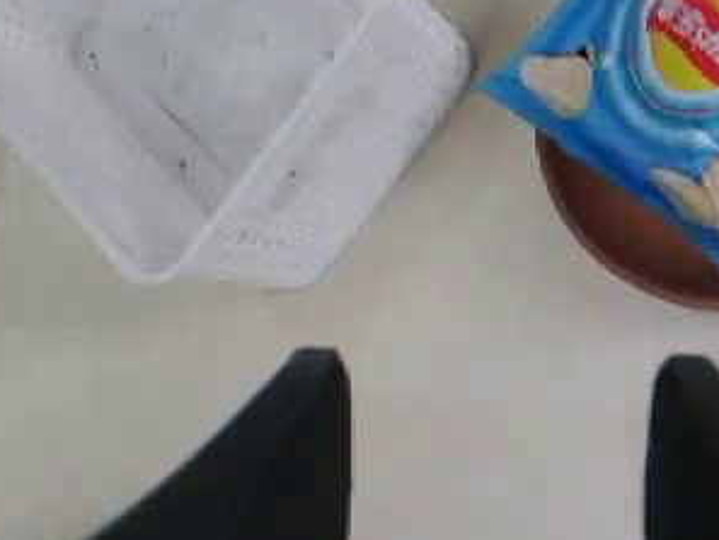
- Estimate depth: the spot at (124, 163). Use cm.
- 53 centimetres.
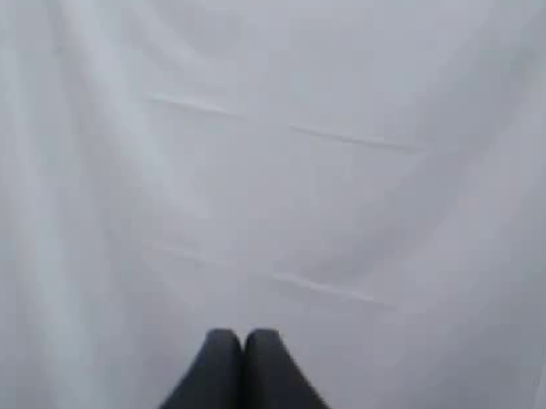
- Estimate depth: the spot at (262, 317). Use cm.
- 108 centimetres.
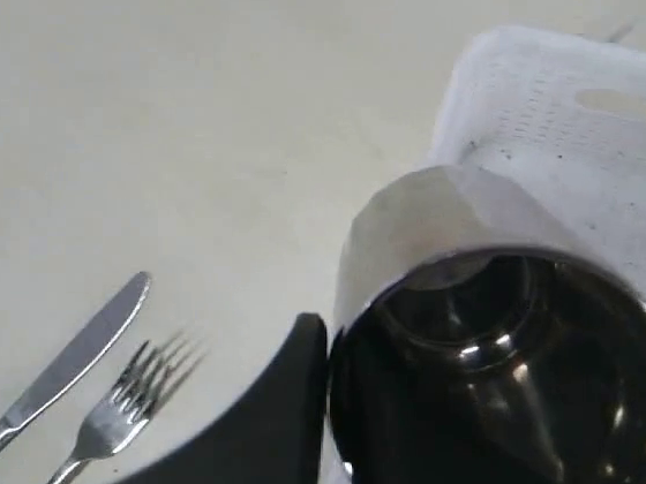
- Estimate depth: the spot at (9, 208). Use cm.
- 32 centimetres.
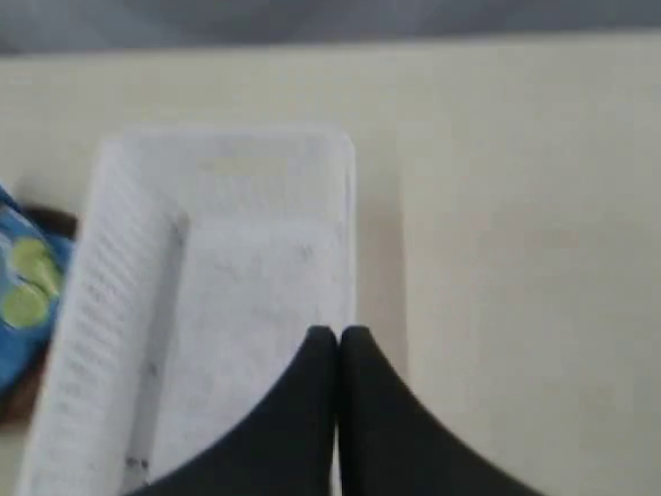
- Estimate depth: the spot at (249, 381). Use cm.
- 36 centimetres.
